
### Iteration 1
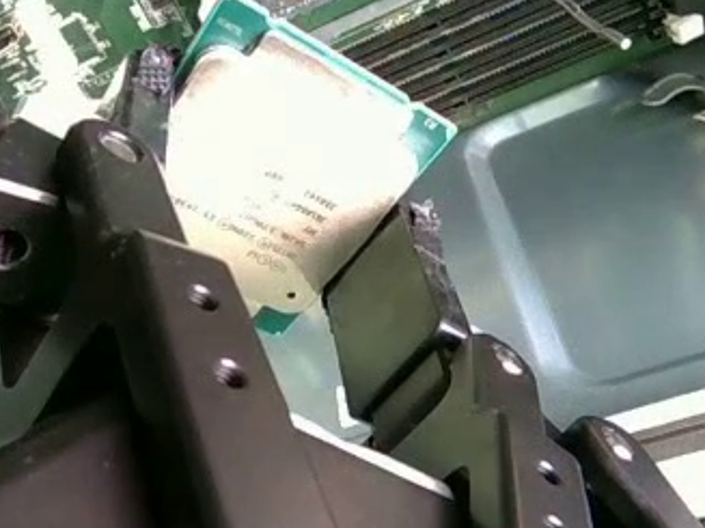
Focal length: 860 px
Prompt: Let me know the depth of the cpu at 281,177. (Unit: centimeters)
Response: 15.0


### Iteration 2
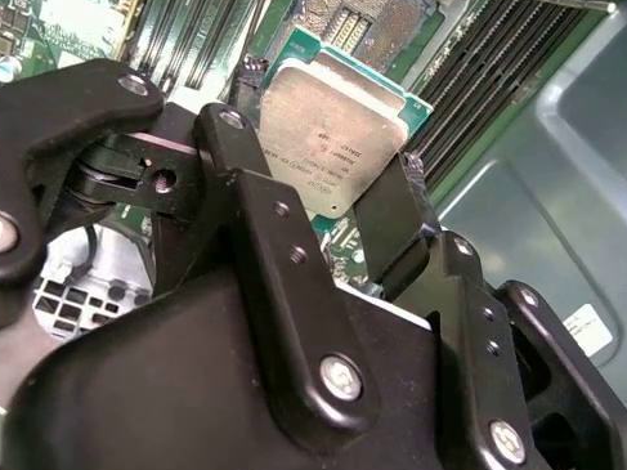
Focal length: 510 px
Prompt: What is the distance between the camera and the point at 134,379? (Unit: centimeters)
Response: 5.9

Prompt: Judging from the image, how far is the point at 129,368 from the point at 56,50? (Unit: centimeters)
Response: 19.6

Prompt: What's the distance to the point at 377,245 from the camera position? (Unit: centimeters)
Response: 14.8


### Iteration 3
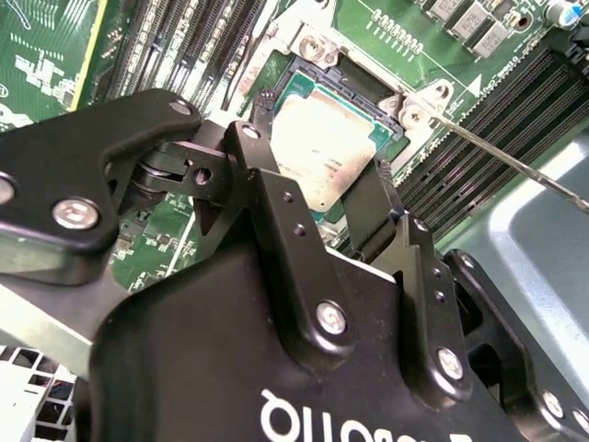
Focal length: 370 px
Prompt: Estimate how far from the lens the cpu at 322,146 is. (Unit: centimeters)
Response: 14.4

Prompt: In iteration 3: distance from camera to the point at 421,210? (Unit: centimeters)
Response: 17.0

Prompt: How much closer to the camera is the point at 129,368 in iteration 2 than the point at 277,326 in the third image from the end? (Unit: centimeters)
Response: 11.2


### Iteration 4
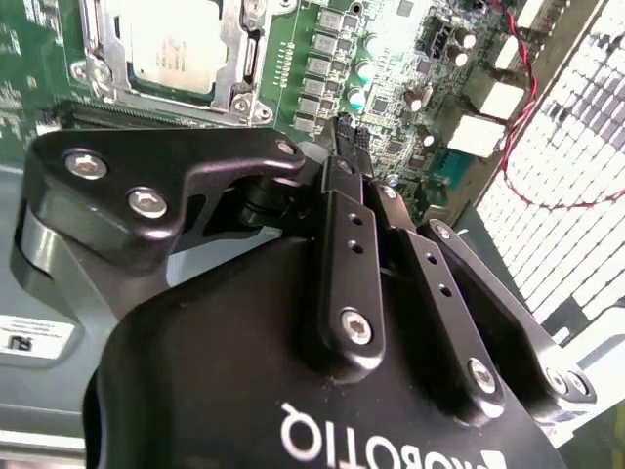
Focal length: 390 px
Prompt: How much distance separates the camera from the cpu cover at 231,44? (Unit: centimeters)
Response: 18.0

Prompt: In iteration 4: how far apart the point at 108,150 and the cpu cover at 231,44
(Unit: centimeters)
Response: 12.2


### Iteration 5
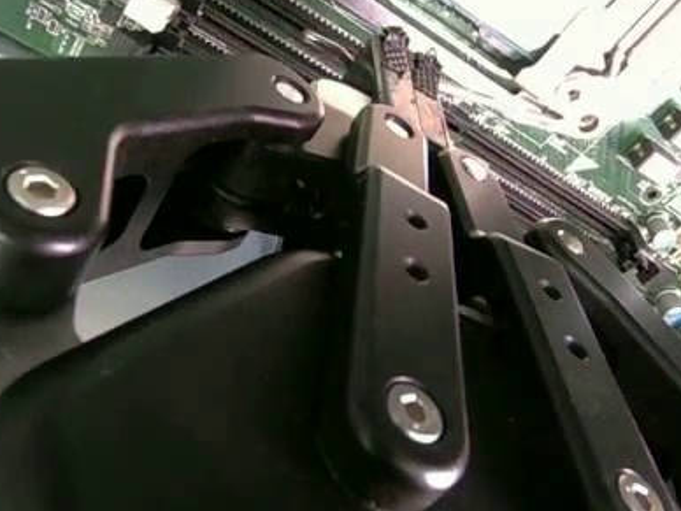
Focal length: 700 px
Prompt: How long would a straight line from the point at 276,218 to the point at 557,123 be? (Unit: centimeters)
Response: 9.4

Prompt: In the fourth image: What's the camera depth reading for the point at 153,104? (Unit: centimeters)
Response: 20.2

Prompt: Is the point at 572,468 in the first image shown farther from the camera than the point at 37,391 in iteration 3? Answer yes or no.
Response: No


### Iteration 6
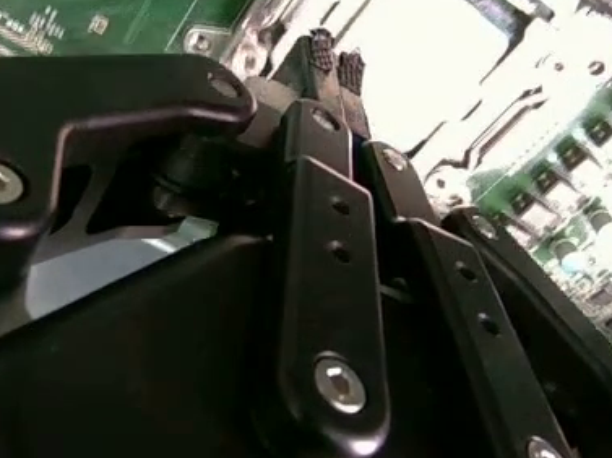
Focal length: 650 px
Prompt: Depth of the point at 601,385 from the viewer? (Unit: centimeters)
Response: 10.5

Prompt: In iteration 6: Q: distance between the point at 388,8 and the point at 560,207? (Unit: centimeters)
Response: 9.1

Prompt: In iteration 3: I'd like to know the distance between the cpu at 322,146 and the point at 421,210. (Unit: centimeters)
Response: 6.0

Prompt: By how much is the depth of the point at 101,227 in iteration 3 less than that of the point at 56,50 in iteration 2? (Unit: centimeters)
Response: 14.6

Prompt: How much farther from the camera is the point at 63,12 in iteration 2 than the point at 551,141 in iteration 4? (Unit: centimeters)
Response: 4.3

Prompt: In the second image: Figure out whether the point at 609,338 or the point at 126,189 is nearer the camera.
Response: point at 126,189

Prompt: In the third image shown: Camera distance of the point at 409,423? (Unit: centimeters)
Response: 6.6

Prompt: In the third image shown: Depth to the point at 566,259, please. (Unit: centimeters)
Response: 14.0

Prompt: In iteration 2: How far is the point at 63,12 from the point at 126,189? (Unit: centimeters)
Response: 14.0

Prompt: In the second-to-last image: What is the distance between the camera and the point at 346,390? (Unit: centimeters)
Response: 7.1

